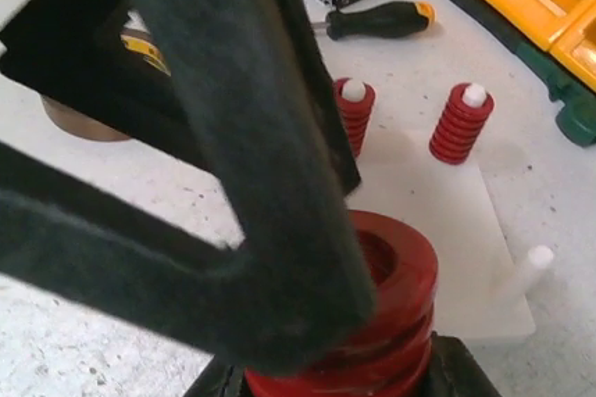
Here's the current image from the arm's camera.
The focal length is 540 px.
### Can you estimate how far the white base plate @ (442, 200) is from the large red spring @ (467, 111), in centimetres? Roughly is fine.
Roughly 7 centimetres

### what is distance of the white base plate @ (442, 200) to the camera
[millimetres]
Roughly 371 millimetres

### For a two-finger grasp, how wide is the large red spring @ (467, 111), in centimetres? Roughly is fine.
Roughly 3 centimetres

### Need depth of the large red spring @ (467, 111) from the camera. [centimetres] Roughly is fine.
Roughly 34 centimetres

